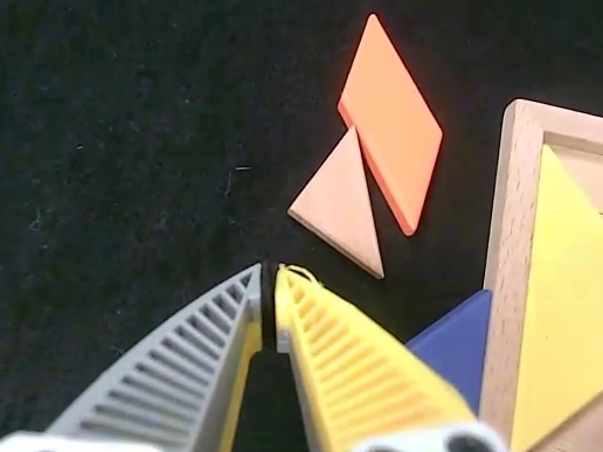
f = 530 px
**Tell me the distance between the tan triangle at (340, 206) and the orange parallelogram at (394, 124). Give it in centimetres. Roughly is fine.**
3 cm

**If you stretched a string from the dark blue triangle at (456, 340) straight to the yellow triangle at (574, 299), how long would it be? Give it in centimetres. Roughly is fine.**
4 cm

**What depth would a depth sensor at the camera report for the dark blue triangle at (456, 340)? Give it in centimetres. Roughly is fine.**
15 cm

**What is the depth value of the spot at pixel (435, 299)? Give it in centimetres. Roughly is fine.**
16 cm

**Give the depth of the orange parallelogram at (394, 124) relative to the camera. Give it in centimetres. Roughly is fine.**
17 cm

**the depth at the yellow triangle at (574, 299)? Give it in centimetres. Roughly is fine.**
16 cm

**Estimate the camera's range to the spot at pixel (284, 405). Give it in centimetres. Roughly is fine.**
15 cm

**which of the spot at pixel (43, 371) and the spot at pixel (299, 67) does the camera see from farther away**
The spot at pixel (299, 67)

